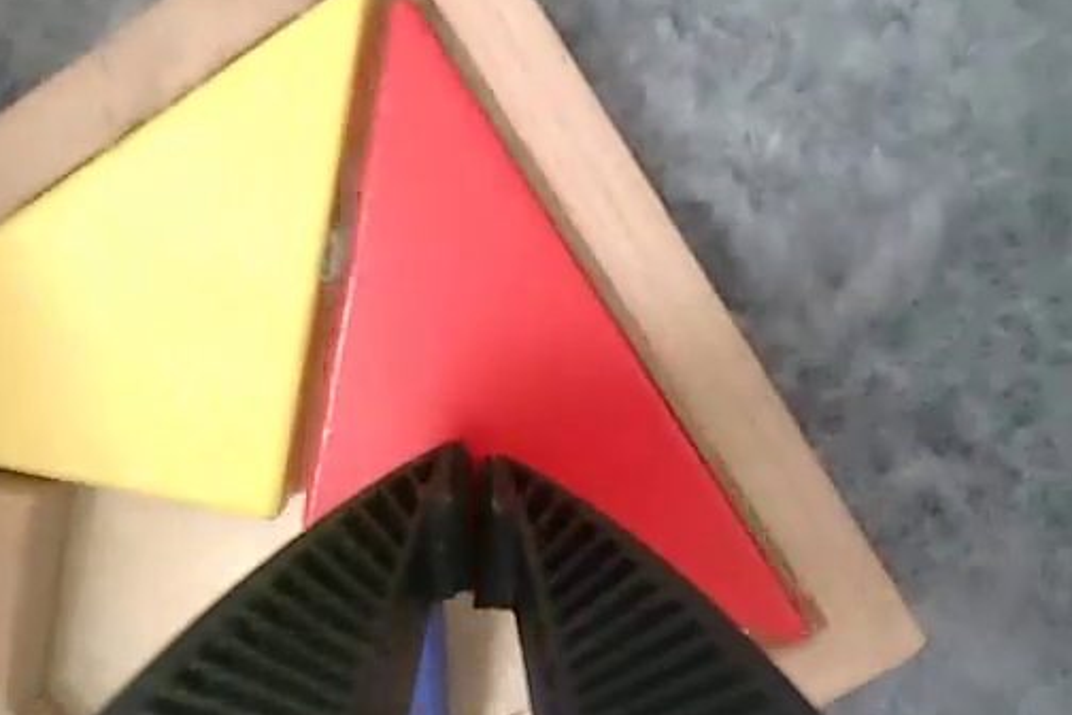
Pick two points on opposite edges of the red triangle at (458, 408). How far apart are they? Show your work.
Actual span ≈ 4.8 cm
Opposite edges: (306, 506), (609, 312)
Apparent span = √((609 − 306)² + (506 − 312)²) = 360 px
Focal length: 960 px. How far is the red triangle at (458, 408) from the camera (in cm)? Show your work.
Depth = focal length × actual span ÷ apparent span = 960 × 4.8 ÷ 360 = 12.8 cm
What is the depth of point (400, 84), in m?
0.116
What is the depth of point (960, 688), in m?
0.137
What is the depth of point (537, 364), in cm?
12.4
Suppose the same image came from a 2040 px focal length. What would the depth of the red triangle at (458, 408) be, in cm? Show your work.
Depth = focal length × actual span ÷ apparent span = 2040 × 4.8 ÷ 360 = 27.2 cm
